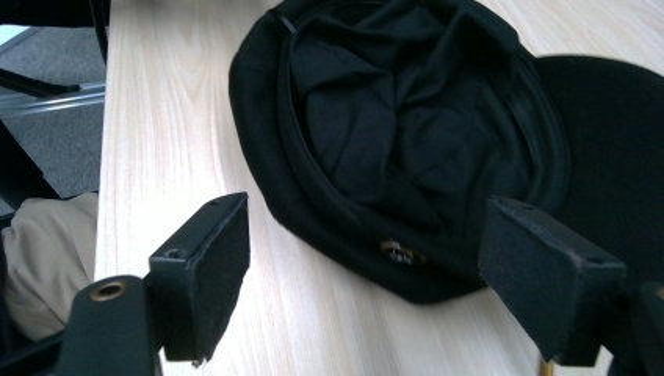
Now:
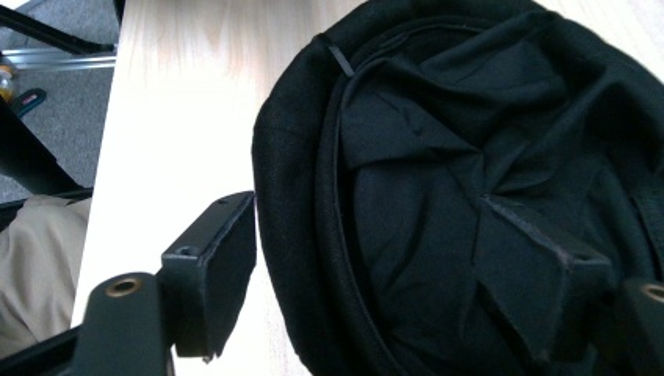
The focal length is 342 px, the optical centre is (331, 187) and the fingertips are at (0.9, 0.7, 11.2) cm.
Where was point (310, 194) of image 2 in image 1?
[274, 110]
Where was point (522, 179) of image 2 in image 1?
[422, 91]
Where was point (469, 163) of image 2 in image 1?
[383, 81]
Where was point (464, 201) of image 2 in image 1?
[382, 105]
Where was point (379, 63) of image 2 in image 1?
[313, 19]
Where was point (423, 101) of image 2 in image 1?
[348, 45]
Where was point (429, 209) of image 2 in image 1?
[358, 111]
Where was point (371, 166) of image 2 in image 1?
[316, 90]
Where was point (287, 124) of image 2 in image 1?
[252, 65]
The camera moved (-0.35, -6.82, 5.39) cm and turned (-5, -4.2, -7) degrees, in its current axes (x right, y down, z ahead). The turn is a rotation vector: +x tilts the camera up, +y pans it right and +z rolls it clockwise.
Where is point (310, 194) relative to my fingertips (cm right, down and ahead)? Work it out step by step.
Match in image 1: (274, 110)
Lens distortion: small
Without the rotation = (274, 110) rotated by (5, 4.2, 7) degrees = (310, 74)
Disparity in y = 74 - 194 = -120 px
Pixels from centre = 74 - 187 = -113 px
Depth = (focal length × move down - pixels from centre × move ahead) / disparity = (342 × (-6.82) - (-113) × 5.39) / (-120) = (-2332.44 - (-609.07)) / (-120) = -1723.37 / (-120) = 14.4 cm
Right of the camera = (x - centre x) × depth / focal length = (310 - 331) × 14.4 / 342 = -0.9 cm
Down from the camera = (y - centre y) × depth / focal length = (194 - 187) × 14.4 / 342 = 0.3 cm
Offset = (right, down, depth) - fingertips = (-0.9, 0.3, 14.4) - (0.9, 0.7, 11.2) = (-1.8, -0.4, 3.2) cm
Between the fingers? no
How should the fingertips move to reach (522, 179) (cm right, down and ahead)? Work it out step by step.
Match in image 1: (422, 91)
Lens distortion: small
Without the rotation = (422, 91) rotated by (5, 4.2, 7) degrees = (466, 69)
Disparity in y = 69 - 179 = -110 px
Pixels from centre = 69 - 187 = -118 px
Depth = (focal length × move down - pixels from centre × move ahead) / disparity = (342 × (-6.82) - (-118) × 5.39) / (-110) = (-2332.44 - (-636.02)) / (-110) = -1696.42 / (-110) = 15.4 cm
Right of the camera = (x - centre x) × depth / focal length = (522 - 331) × 15.4 / 342 = 8.6 cm
Down from the camera = (y - centre y) × depth / focal length = (179 - 187) × 15.4 / 342 = -0.4 cm
Offset = (right, down, depth) - fingertips = (8.6, -0.4, 15.4) - (0.9, 0.7, 11.2) = (7.7, -1.1, 4.2) cm
Between the fingers? no
